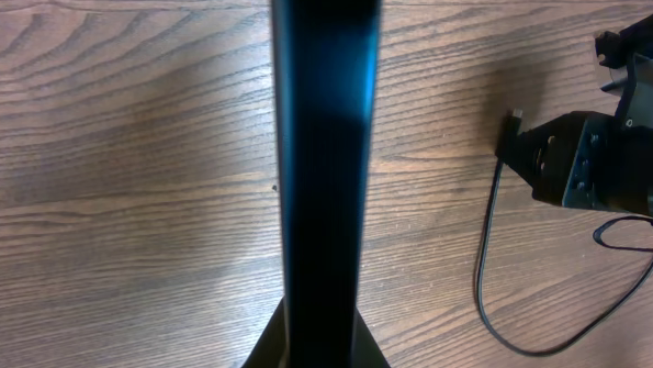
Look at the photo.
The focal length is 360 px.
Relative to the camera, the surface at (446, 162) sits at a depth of thirteen inches.
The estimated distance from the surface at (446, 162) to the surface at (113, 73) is eleven inches.
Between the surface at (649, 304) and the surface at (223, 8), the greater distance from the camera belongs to the surface at (649, 304).
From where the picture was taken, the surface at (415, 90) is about twelve inches away.
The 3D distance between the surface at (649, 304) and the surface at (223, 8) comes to twenty-three inches.
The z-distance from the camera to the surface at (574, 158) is nine inches.
